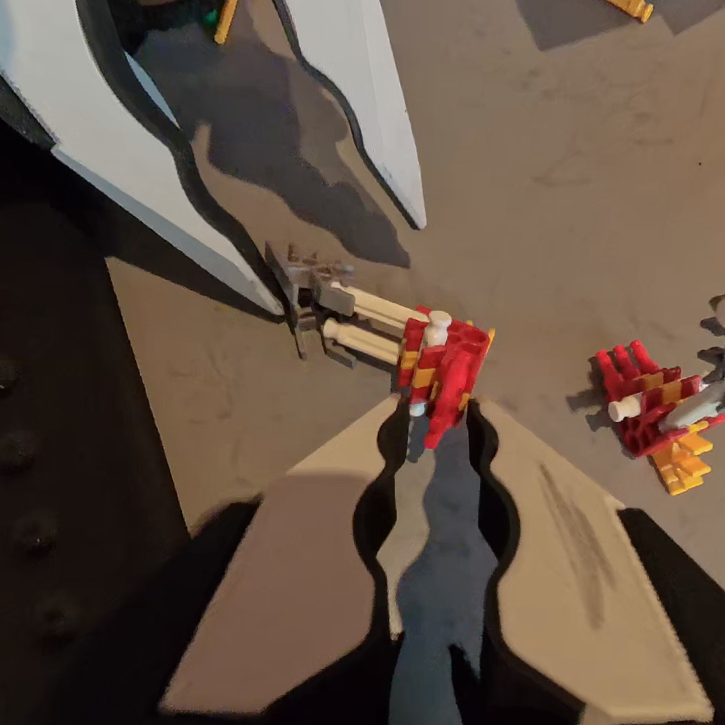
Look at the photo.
Operator: In this picture, how far from the camera is point (591, 584)?
A. 1.9cm B. 3.6cm C. 13.7cm D. 7.1cm
Robot: D.
Operator: How much more distant than point (345, 669) is point (453, 444)?
A. 6.7cm B. 9.7cm
Robot: B.
Operator: Distance from camera to point (700, 147): does it exceed 42cm?
A. Yes B. No
Robot: B.
